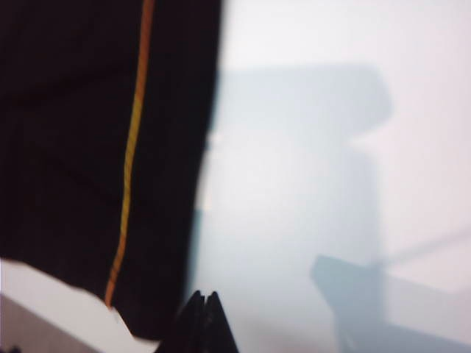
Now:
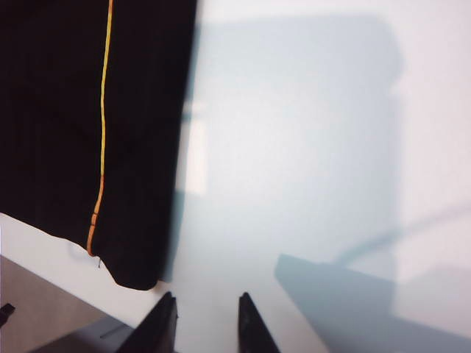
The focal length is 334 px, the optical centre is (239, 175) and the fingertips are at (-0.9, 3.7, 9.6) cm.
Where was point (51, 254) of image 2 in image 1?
[69, 305]
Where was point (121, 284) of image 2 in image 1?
[137, 337]
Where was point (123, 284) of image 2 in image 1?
[139, 335]
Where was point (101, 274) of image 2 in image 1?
[118, 327]
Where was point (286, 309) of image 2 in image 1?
out of view
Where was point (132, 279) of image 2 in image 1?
[147, 330]
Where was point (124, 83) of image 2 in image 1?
[146, 157]
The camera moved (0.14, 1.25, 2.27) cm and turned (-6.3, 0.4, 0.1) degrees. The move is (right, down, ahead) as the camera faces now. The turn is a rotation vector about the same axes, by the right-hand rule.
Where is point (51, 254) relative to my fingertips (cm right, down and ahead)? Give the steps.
In image 1: (69, 305)
Lens distortion: small
Corrected for the turn = (69, 305) rotated by (6.3, -0.4, -0.1) degrees = (72, 265)
Shift in x = 72 - 51 = 21 px
Pixels from centre = 72 - 239 = -167 px
Depth = (focal length × move right - pixels from centre × move ahead) / shift = (334 × 0.14 - (-167) × 2.27) / 21 = (46.76 - (-379.09)) / 21 = 425.85 / 21 = 20.3 cm
Right of the camera = (x - centre x) × depth / focal length = (51 - 239) × 20.3 / 334 = -11.4 cm
Down from the camera = (y - centre y) × depth / focal length = (254 - 175) × 20.3 / 334 = 4.8 cm
Offset = (right, down, depth) - fingertips = (-11.4, 4.8, 20.3) - (-0.9, 3.7, 9.6) = (-10.5, 1.1, 10.7) cm
Is that point where the fingertips would close? no
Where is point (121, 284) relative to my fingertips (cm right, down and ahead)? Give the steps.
In image 1: (137, 337)
Lens distortion: small
Corrected for the turn = (137, 337) rotated by (6.3, -0.4, -0.1) degrees = (139, 294)
Shift in x = 139 - 121 = 18 px
Pixels from centre = 139 - 239 = -100 px
Depth = (focal length × move right - pixels from centre × move ahead) / shift = (334 × 0.14 - (-100) × 2.27) / 18 = (46.76 - (-227)) / 18 = 273.76 / 18 = 15.2 cm
Right of the camera = (x - centre x) × depth / focal length = (121 - 239) × 15.2 / 334 = -5.4 cm
Down from the camera = (y - centre y) × depth / focal length = (284 - 175) × 15.2 / 334 = 5.0 cm
Offset = (right, down, depth) - fingertips = (-5.4, 5.0, 15.2) - (-0.9, 3.7, 9.6) = (-4.5, 1.3, 5.6) cm
Is that point where the fingertips would close? no
